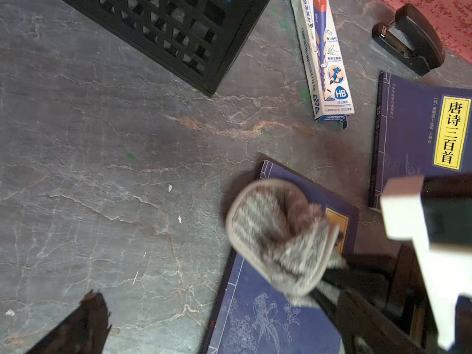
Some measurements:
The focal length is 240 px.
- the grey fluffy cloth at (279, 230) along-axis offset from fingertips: 106 millimeters
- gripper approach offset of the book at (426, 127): 249 millimeters
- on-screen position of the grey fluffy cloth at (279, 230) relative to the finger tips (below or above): Above
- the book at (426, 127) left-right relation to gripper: Right
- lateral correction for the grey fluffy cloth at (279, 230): Right
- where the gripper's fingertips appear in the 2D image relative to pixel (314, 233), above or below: Below
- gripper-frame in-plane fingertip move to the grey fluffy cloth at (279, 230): 52 millimeters to the right, then 55 millimeters down
